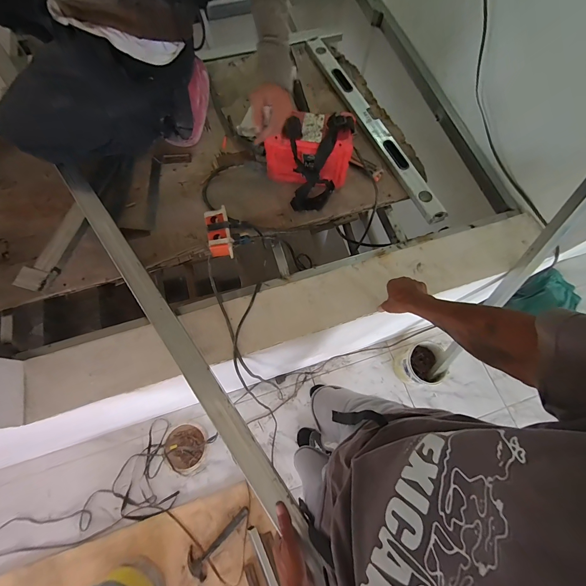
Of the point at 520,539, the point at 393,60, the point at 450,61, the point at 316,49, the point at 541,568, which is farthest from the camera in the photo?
the point at 393,60

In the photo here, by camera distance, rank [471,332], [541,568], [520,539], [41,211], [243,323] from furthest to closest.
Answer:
[41,211] → [243,323] → [471,332] → [520,539] → [541,568]

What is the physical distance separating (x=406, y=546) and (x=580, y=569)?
18.5cm

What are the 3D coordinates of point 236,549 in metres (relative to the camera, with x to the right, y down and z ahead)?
(-0.214, 0.978, 1.122)

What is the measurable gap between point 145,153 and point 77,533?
1.424m

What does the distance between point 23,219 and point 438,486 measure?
1044 millimetres

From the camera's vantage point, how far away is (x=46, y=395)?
63.1 centimetres

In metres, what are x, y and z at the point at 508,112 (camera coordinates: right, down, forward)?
(0.600, -0.501, 0.821)

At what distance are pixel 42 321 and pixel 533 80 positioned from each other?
2964 mm

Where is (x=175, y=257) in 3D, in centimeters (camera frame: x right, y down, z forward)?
(-30.0, -9.1, 75.2)

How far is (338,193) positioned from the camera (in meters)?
0.832

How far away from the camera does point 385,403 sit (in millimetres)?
625

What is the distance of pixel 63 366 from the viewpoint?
2.105ft

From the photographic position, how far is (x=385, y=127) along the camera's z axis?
863 mm

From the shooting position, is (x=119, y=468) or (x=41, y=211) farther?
(x=119, y=468)

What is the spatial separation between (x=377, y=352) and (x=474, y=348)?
1023 millimetres

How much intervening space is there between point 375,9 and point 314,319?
1232mm

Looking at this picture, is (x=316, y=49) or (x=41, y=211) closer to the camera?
(x=41, y=211)

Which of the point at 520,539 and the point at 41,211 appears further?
the point at 41,211

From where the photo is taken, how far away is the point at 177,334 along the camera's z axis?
24.98 inches

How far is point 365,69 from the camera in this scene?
1.308 meters

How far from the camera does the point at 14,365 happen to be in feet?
2.079

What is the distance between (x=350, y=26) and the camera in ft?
4.225
